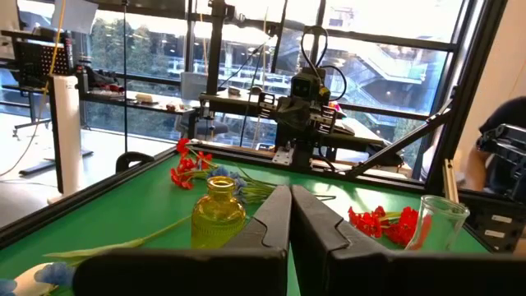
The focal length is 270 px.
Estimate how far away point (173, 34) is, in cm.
339.1
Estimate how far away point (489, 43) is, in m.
0.62
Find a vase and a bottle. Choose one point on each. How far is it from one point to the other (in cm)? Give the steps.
Vase: pixel (442, 214), depth ≈ 28.9 cm
Bottle: pixel (218, 213), depth ≈ 31.1 cm
Gap in the image plane ≈ 24.9 cm
Depth gap = 31.1 − 28.9 = 2.2 cm
Distance = √(gap in the image plane² + depth gap²) = √(24.9² + 2.2²) = 25.0 cm
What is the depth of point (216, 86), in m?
1.23
